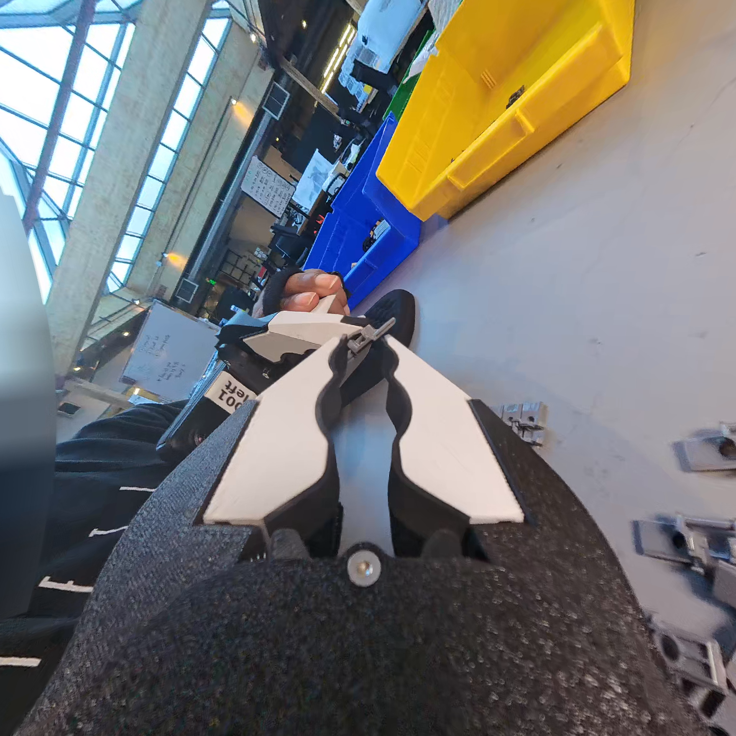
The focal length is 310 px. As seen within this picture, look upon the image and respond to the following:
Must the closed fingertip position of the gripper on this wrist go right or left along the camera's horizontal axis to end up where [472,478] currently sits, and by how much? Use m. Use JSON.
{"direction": "right", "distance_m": 0.024}

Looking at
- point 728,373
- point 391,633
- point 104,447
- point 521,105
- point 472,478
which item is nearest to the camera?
point 391,633

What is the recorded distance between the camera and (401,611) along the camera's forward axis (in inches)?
1.83

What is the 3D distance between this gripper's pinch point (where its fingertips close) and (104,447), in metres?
0.342

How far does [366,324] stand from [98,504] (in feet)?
0.929

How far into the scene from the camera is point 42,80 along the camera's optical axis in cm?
392.1

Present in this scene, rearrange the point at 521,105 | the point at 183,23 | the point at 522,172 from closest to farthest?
the point at 521,105 → the point at 522,172 → the point at 183,23

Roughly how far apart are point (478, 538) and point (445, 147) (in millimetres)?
481

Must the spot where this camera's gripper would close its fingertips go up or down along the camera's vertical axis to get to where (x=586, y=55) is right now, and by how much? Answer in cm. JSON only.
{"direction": "up", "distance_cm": 19.6}

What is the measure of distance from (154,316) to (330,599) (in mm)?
3234

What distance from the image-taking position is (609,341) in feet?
0.507

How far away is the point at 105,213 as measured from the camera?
410.9cm

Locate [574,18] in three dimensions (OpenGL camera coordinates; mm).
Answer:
(227, 384, -340)

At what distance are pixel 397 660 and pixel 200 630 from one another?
2.8 cm

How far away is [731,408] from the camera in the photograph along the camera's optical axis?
109mm

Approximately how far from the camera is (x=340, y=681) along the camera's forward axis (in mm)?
40

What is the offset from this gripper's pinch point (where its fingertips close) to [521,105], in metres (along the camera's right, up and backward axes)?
(0.121, 0.191, -0.090)

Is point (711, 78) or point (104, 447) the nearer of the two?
point (711, 78)

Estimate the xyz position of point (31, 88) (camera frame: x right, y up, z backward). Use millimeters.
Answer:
(-4252, 3526, -3899)

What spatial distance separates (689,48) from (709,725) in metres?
0.338

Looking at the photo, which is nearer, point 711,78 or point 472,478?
point 472,478

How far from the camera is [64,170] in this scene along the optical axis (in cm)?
453.5

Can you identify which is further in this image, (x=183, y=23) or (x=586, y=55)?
(x=183, y=23)

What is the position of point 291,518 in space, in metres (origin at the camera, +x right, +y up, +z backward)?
(-0.016, -0.032, -0.065)

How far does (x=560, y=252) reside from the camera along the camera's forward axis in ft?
0.682

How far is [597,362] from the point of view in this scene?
15.5 cm

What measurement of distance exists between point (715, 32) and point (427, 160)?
0.251m
